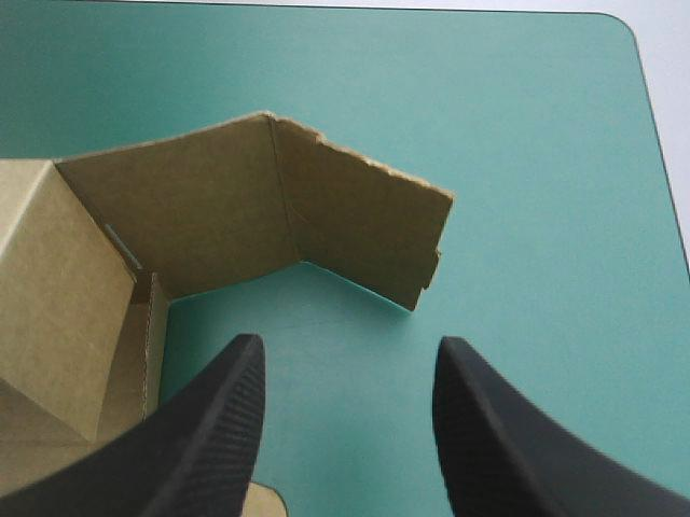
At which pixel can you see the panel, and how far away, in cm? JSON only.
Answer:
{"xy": [325, 226], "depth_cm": 36.7}

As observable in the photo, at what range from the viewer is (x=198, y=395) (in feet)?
0.297

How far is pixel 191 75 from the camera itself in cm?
49.9

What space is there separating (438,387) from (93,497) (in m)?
0.075

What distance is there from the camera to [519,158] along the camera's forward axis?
18.42 inches

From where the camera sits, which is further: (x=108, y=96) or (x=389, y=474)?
(x=108, y=96)

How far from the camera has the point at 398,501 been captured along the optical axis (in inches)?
14.44

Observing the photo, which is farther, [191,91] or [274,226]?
[191,91]

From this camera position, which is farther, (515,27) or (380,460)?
(515,27)

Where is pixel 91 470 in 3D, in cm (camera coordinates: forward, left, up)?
(7.1, 3.4, -3.1)

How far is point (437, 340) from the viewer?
408mm

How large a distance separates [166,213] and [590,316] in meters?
0.322

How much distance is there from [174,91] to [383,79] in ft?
0.634

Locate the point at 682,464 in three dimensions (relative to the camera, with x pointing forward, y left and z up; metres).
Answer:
(0.377, -0.239, -0.163)

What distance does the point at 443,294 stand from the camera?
42.1 centimetres

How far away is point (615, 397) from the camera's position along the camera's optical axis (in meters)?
0.394

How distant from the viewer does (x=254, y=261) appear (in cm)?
40.4

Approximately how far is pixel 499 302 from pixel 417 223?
0.146m
